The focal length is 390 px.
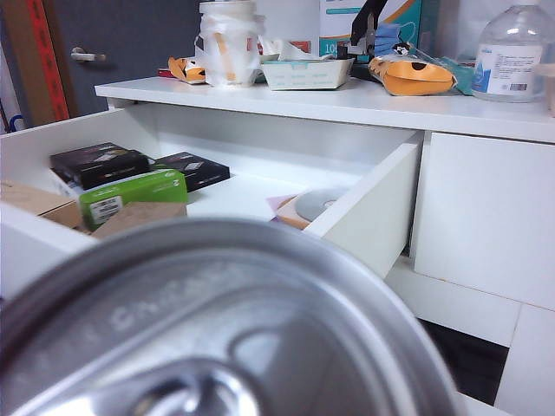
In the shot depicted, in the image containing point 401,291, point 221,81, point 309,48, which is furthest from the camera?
point 309,48

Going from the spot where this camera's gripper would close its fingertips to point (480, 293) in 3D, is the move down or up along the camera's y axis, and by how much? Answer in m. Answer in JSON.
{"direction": "down", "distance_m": 0.069}

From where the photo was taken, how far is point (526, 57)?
0.450m

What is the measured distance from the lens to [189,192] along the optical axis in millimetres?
609

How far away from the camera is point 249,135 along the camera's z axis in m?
0.586

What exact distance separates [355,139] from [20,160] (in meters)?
0.487

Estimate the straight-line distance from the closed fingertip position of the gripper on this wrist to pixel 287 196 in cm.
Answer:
47.6

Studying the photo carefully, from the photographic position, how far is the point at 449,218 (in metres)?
0.470

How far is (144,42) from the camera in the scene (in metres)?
1.385

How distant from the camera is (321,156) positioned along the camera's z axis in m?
0.531

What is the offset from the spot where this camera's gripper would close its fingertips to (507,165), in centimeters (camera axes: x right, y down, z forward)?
(24.5, -8.1, 31.9)

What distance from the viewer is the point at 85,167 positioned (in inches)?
21.43

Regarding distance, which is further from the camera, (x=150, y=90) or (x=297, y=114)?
(x=150, y=90)

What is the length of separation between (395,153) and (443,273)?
175 millimetres

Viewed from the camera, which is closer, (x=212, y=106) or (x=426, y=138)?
(x=426, y=138)

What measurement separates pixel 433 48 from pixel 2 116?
2050 millimetres

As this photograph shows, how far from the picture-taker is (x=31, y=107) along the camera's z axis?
1596 millimetres

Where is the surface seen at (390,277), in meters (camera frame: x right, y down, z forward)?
(0.150, 0.099, 0.548)

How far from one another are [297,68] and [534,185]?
351 millimetres

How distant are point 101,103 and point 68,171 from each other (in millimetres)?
1073

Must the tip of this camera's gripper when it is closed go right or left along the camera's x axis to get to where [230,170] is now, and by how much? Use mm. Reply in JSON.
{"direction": "left", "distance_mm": 77}

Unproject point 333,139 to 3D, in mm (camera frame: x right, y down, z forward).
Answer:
(66, -87, 512)

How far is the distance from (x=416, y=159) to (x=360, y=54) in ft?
1.278

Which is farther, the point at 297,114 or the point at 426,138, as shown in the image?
the point at 297,114

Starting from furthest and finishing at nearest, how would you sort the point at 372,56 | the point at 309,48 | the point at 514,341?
the point at 309,48 > the point at 372,56 > the point at 514,341

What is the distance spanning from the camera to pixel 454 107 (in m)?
0.464

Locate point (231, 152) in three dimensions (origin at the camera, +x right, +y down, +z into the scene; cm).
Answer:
(-8.1, -8.5, 62.1)
